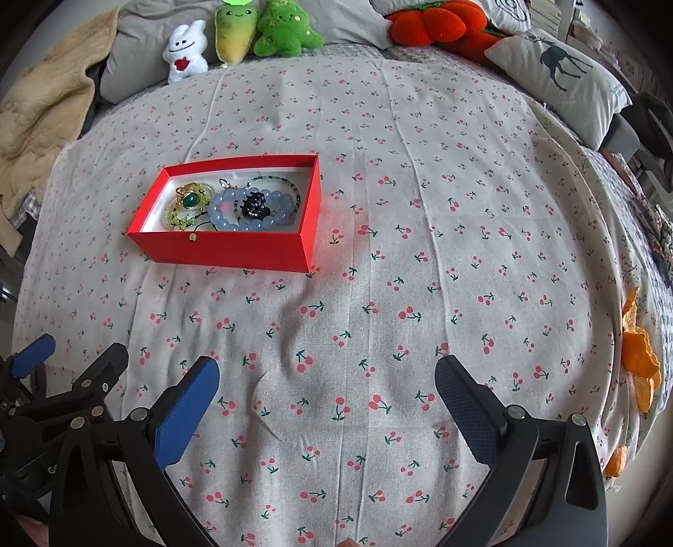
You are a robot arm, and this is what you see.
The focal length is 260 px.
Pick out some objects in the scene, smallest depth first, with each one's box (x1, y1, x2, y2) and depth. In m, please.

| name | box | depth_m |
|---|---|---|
| red box | [127, 154, 321, 273] | 0.199 |
| blue bead bracelet | [207, 187, 298, 231] | 0.205 |

